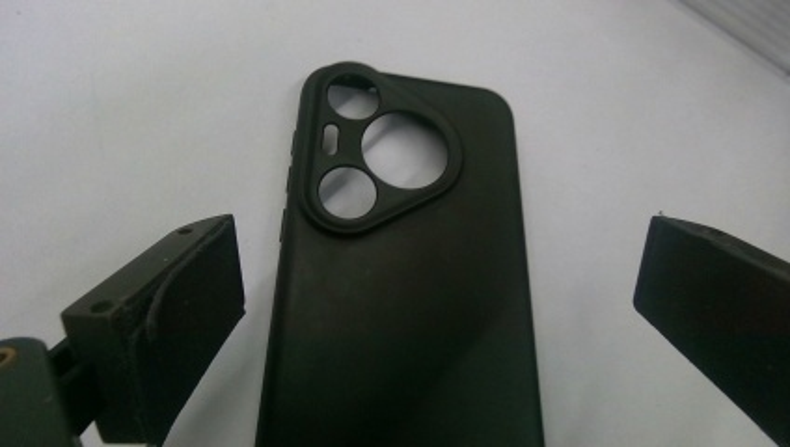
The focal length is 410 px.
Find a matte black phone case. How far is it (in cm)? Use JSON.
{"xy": [401, 367], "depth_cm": 11.2}
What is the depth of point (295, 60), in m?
0.15
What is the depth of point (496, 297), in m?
0.12
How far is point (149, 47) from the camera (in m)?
0.14
